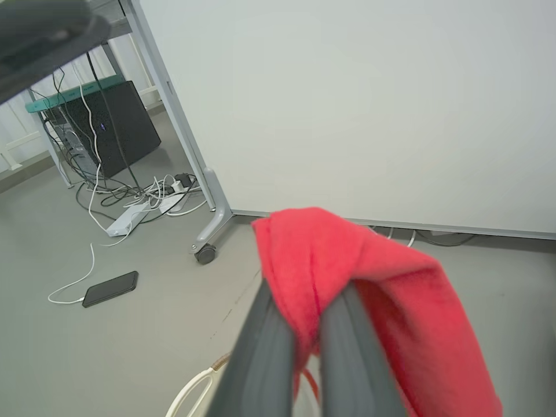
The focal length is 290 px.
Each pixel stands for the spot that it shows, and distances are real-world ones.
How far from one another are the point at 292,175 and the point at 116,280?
0.664 meters

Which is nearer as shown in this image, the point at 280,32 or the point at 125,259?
the point at 280,32

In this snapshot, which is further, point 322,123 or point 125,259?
point 125,259

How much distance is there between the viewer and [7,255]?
1335mm

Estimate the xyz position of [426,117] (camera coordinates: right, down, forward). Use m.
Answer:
(0.301, -0.185, 0.545)

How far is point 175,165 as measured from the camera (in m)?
1.789

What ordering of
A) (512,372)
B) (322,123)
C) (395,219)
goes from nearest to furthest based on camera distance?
(512,372) < (322,123) < (395,219)

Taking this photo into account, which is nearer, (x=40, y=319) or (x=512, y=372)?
(x=512, y=372)

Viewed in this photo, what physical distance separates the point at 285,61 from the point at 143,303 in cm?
75.1

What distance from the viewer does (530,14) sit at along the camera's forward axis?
15.07 inches

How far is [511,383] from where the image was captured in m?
0.434

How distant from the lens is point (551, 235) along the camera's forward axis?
0.563 m

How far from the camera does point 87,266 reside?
1089 mm

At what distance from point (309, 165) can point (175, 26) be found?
0.457 m

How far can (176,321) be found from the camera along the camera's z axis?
762 millimetres

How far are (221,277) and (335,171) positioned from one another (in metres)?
0.448

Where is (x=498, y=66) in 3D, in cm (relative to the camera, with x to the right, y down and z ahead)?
(38.2, -24.8, 44.1)

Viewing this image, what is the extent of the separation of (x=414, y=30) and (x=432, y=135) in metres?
0.202

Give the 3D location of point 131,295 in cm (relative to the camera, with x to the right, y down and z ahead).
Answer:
(-43.9, 26.0, 89.7)

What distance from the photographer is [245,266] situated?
2.817 feet

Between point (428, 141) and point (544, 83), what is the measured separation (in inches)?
8.45

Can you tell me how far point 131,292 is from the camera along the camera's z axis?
90.6cm

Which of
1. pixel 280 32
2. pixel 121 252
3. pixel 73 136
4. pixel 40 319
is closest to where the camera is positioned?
pixel 280 32
